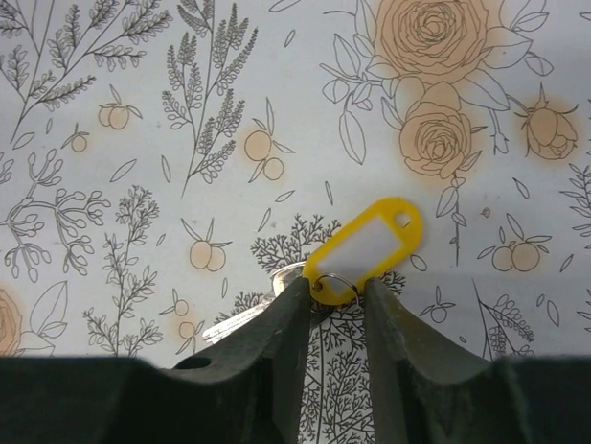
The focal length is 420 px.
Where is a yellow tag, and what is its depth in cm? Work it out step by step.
Pixel: (377, 239)
Edges: (343, 226), (381, 274)
Size in pixels = √((381 - 343)² + (274 - 226)²) = 61 px
Actual size ≈ 2.3 cm
Distance = focal length × actual size / size in pixels = 420 × 2.3 / 61 = 15.8 cm
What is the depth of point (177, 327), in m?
0.163
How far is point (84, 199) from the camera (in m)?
0.169
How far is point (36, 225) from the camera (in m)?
0.171
